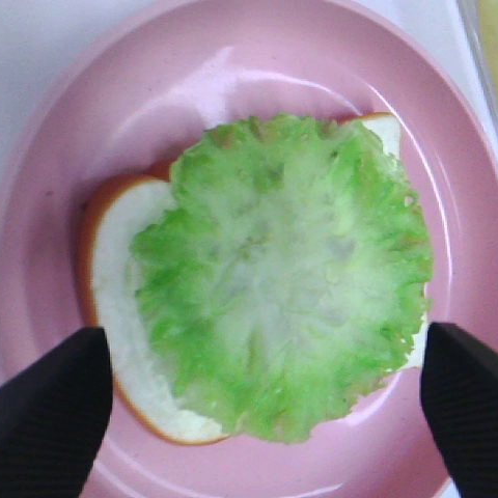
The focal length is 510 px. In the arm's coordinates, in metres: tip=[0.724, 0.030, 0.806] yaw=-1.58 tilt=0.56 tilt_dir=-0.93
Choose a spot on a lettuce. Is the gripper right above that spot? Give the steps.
Lettuce: pixel (284, 270)
Going straight down, the gripper lands at: (197, 321)
Error right in the picture ≈ 0.032 m
Error up in the picture ≈ 0.014 m
Picture right, in the arm's axes = (cos(yaw), sin(yaw)) = (cos(-1.58), sin(-1.58)) = (-0.009, -1.000)
Picture up, in the arm's axes = (-sin(yaw), cos(yaw)) = (1.000, -0.009)
Move = error right × picture right + error up × picture up = 0.032 × (-0.009, -1.000) + 0.014 × (1.000, -0.009) = (0.014, -0.032) m
Goal = tip + move = (0.724, 0.030) + (0.014, -0.032) = (0.738, -0.002) m
Distance to move = √(0.014² + (-0.032)²) = 0.035 m
Lined up (within 0.02 m)? 0.035 ≥ 0.02, so no
